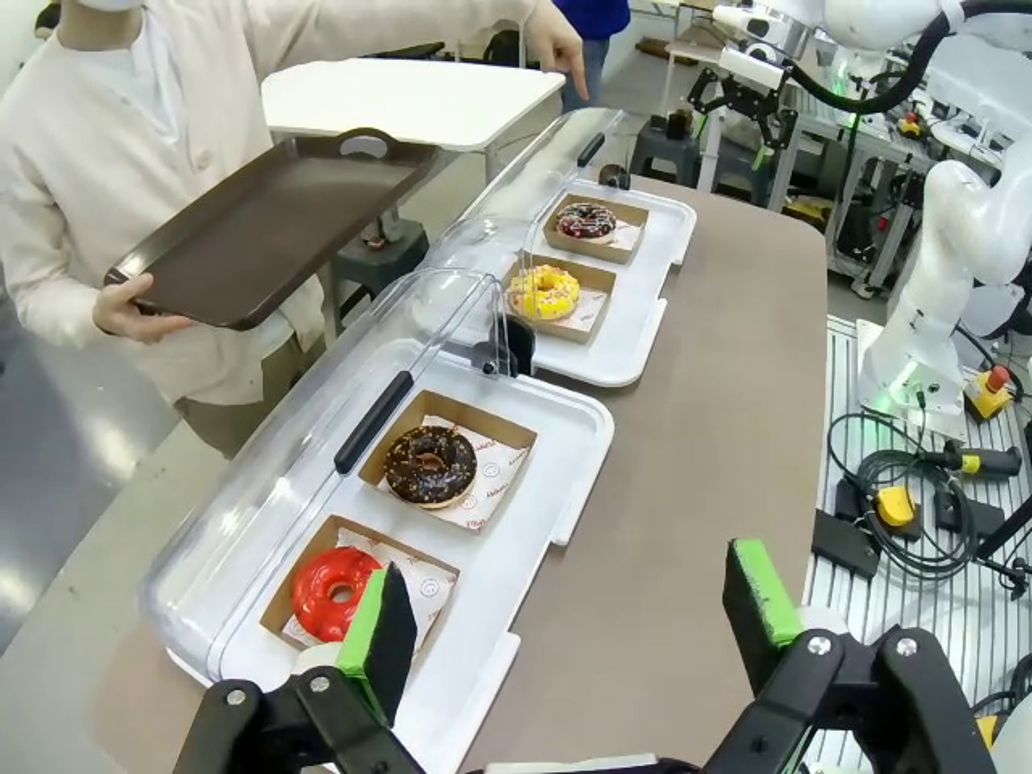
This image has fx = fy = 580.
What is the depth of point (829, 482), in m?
0.767
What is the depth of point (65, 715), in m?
1.053
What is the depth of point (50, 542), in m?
1.411
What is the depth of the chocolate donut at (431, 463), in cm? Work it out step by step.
Physical size ≈ 9.1 cm
Opposite edges: (386, 467), (476, 467)
Size in pixels = 476 - 386 = 90 px
Depth = focal length · physical size / size in pixels = 580 · 9.1 / 90 = 58.6 cm
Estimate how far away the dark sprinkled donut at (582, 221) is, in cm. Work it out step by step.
Physical size ≈ 8.8 cm
Opposite edges: (558, 220), (615, 220)
Size in pixels = 615 - 558 = 57 px
Depth = focal length · physical size / size in pixels = 580 · 8.8 / 57 = 89.5 cm
